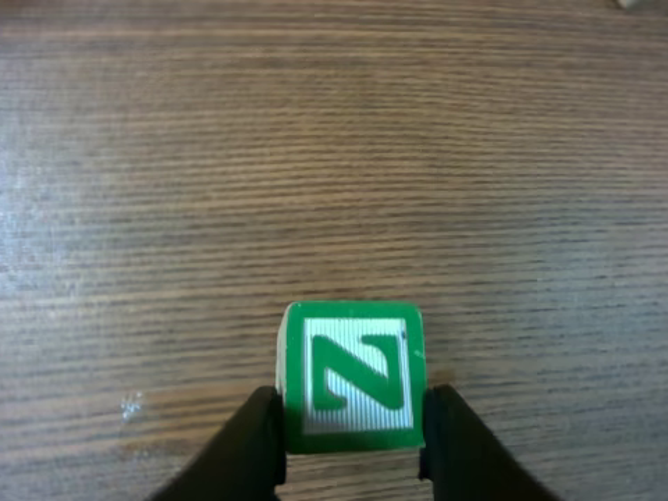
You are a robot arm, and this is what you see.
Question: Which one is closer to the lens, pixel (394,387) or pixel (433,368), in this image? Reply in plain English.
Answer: The nearer to the camera, of pixel (394,387) and pixel (433,368), is pixel (394,387).

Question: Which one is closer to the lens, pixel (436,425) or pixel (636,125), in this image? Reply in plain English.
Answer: The nearer to the camera, of pixel (436,425) and pixel (636,125), is pixel (436,425).

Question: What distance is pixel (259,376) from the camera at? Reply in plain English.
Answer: In this image, the depth of pixel (259,376) is roughly 12 centimetres.

